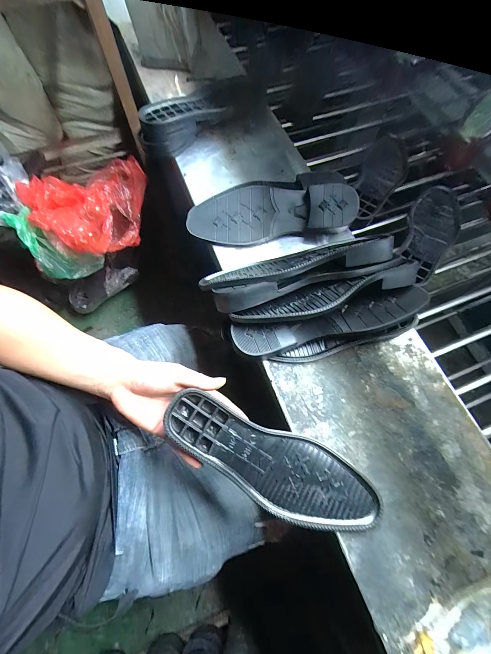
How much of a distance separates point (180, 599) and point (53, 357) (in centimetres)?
100.2

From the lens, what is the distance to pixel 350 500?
12.35 inches

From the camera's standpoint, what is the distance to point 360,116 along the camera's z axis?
28.36 inches

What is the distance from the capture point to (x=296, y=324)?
1.233ft

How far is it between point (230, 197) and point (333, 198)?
167 millimetres

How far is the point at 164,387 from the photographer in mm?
331

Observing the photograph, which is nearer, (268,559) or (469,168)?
(469,168)

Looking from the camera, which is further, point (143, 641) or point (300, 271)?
point (143, 641)

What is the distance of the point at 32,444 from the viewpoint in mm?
282

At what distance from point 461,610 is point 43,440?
47.3 cm

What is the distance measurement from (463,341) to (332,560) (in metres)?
0.827

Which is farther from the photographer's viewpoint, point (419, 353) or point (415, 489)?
point (419, 353)

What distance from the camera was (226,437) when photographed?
12.92 inches

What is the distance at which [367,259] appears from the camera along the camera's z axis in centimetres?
35.3

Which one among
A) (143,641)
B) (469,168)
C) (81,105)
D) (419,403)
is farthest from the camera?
(81,105)

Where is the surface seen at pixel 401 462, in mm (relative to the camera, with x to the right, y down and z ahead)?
(196, 170, 333)

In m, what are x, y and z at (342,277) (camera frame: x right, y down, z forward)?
(0.128, -0.065, 0.352)

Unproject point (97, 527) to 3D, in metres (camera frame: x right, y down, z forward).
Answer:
(-0.195, 0.266, 0.351)

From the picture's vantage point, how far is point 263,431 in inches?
13.15

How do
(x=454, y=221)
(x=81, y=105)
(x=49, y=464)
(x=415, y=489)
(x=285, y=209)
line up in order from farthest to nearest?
(x=81, y=105)
(x=454, y=221)
(x=285, y=209)
(x=415, y=489)
(x=49, y=464)

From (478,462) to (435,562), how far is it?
130mm

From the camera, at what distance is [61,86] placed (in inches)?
35.48

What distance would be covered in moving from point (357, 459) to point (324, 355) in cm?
13.5
